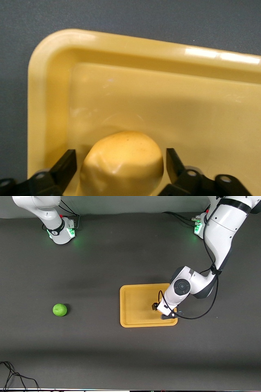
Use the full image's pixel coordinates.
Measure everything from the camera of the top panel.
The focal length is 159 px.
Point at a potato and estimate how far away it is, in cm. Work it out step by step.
Position in the image: (122, 163)
Edges: (82, 163), (163, 163)
Size in pixels = 163 − 82 = 81 px
Actual size ≈ 7.0 cm
Depth = focal length × actual size / size in pixels = 159 × 7.0 / 81 = 13.7 cm
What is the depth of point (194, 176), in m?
0.101
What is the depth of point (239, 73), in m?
0.153
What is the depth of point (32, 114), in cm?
13.1
